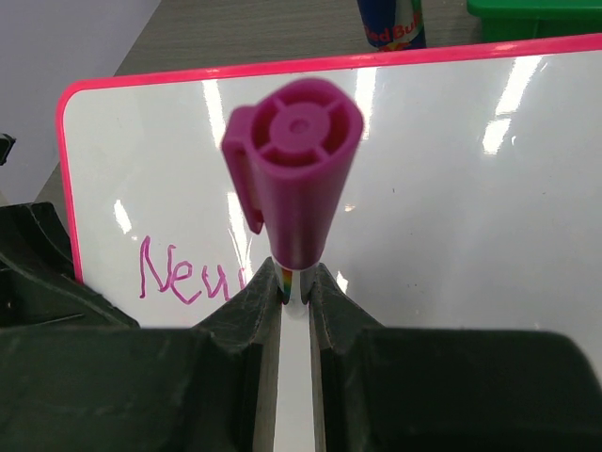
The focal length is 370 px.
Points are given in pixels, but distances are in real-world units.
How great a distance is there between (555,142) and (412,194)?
57 millimetres

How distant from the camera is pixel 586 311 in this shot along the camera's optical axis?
14.5 cm

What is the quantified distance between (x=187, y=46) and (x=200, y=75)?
1.502 ft

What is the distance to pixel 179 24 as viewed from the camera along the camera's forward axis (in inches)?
24.26

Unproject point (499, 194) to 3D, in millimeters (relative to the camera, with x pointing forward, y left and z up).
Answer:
(151, -81, 13)

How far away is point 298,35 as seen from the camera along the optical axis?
0.49 metres

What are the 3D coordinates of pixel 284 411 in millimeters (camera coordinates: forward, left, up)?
(203, 10, -103)

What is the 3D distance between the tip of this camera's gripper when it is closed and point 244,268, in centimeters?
5.9

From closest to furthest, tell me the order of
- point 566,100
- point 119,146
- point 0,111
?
1. point 566,100
2. point 119,146
3. point 0,111

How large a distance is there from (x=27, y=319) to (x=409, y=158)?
25.6 centimetres

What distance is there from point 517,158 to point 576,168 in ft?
0.07

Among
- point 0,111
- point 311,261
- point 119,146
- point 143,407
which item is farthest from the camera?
point 0,111

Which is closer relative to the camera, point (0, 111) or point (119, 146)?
point (119, 146)

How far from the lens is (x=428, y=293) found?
0.17 metres

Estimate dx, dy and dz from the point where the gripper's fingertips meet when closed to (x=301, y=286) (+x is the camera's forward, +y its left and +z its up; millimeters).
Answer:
(-43, -3, 0)

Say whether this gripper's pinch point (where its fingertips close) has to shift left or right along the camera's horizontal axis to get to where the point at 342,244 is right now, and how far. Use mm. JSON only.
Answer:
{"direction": "right", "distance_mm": 22}

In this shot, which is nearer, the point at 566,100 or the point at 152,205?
the point at 566,100

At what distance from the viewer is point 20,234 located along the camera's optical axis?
0.787ft

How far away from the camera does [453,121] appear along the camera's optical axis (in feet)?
0.50

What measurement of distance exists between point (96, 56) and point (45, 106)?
131 millimetres

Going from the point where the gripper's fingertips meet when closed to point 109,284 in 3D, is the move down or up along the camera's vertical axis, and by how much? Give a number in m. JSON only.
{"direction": "down", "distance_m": 0.020}

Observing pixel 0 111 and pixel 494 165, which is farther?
pixel 0 111

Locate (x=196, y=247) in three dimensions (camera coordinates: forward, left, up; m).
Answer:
(0.210, 0.060, -0.012)

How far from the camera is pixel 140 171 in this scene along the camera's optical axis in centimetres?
21.3

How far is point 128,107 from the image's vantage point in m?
0.21

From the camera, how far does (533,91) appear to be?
141mm

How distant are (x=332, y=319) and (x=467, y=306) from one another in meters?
0.10
